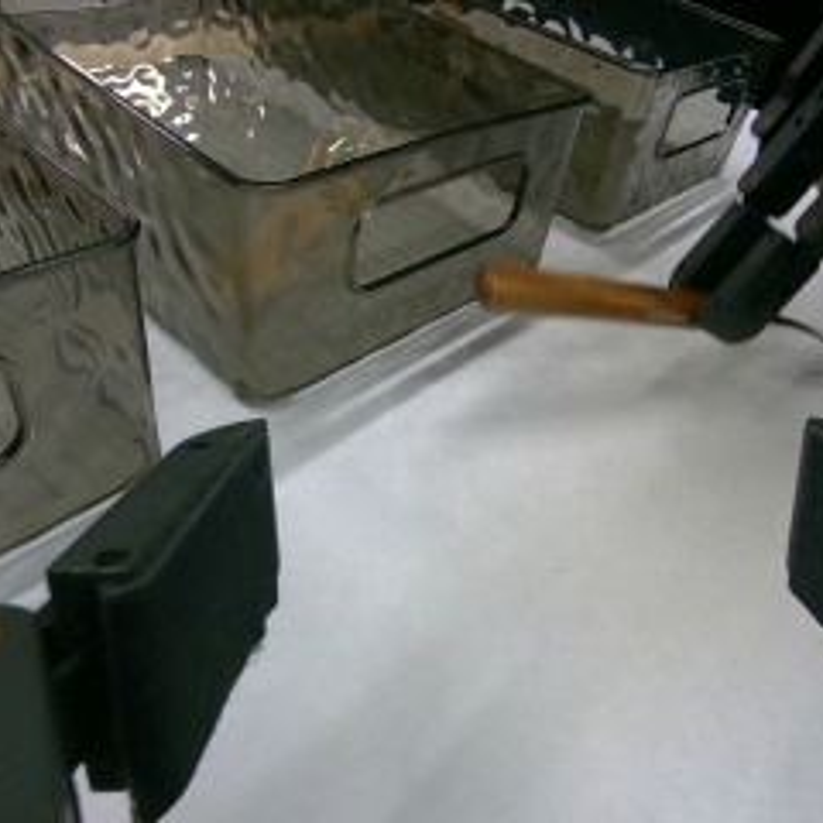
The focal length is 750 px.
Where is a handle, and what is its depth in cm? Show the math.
Pixel: (522, 289)
Endpoints: (477, 285), (699, 304)
Apparent size = √((699 - 477)² + (304 - 285)²) = 223 px
Real size ≈ 7.7 cm
Depth = focal length × real size / apparent size = 750 × 7.7 / 223 = 25.9 cm
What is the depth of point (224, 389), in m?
0.237
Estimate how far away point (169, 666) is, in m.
0.070
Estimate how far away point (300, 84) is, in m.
0.386
